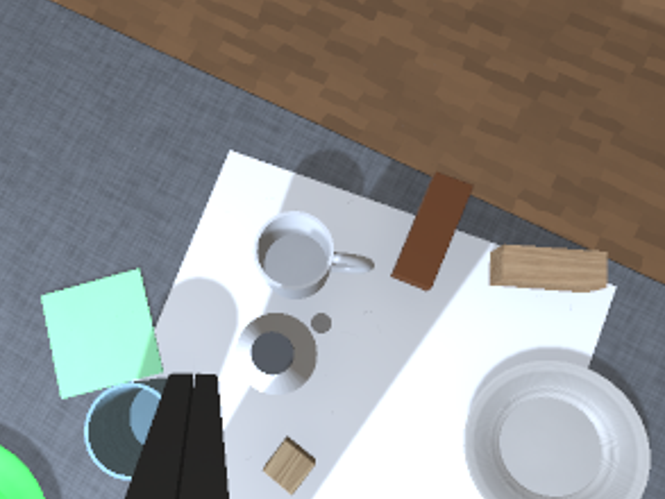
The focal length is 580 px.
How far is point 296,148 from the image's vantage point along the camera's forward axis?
594 mm

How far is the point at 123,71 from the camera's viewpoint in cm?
60.1

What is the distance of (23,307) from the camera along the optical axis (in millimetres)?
551

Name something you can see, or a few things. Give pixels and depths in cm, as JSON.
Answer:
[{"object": "mug", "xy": [121, 425], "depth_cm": 50.5}, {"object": "coin", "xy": [321, 323], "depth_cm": 56.1}, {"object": "tile", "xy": [100, 334], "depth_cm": 54.6}, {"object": "bottle", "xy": [275, 352], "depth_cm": 40.3}, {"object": "block", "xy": [289, 466], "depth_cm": 50.9}]

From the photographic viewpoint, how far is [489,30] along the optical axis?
1.524 meters

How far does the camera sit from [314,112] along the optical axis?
57.83 inches
